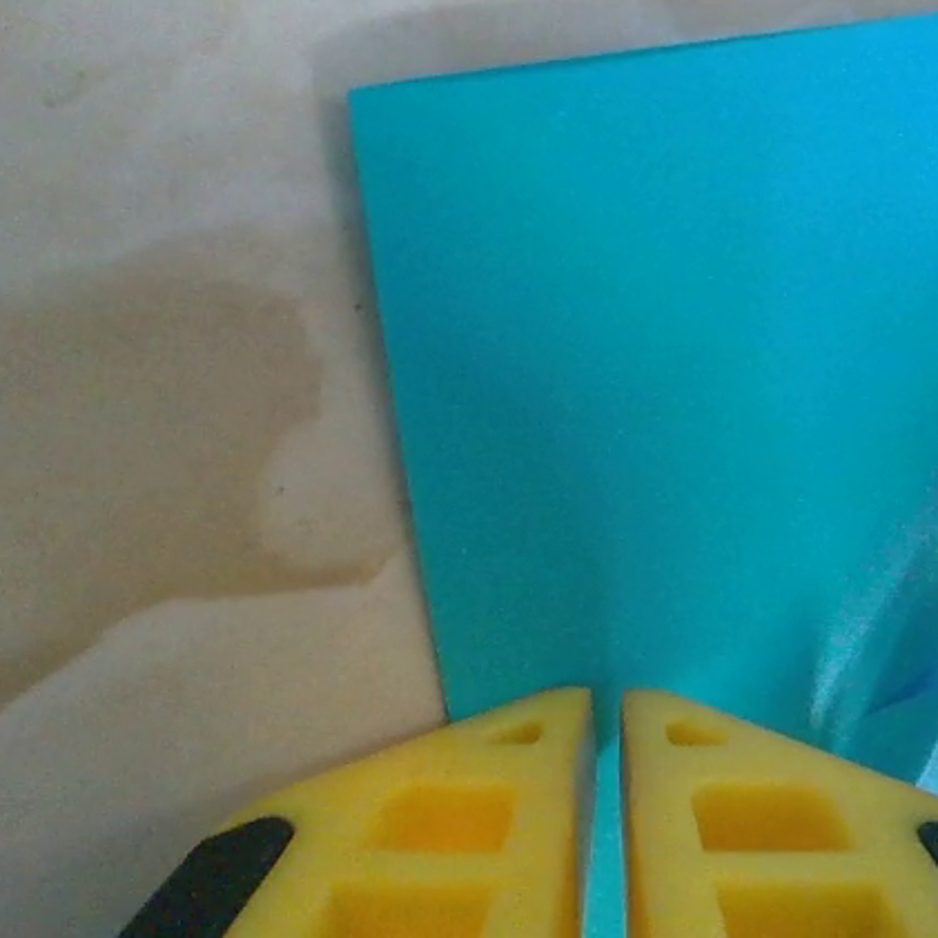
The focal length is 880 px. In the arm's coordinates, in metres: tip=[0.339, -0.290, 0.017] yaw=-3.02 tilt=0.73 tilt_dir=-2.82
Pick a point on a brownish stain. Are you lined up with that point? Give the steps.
Brownish stain: pixel (99, 471)
Going straight down, the gripper lands at: (594, 723)
Gap right in the picture: about -0.041 m
Gap up in the picture: about 0.040 m
Picture right, in the arm's axes = (cos(yaw), sin(yaw)) = (cos(-3.02), sin(-3.02)) = (-0.993, -0.121)
Picture up, in the arm's axes = (-sin(yaw), cos(yaw)) = (0.121, -0.993)
Move = gap right * picture right + gap up * picture up = -0.041 * (-0.993, -0.121) + 0.040 * (0.121, -0.993) = (0.046, -0.035) m
Target = tip + move = (0.339, -0.290) + (0.046, -0.035) = (0.385, -0.325) m
Length of the move = sqrt(0.046^2 + (-0.035)^2) = 0.058 m
Lined up (within 0.02 m)? 0.058 >= 0.02, so no
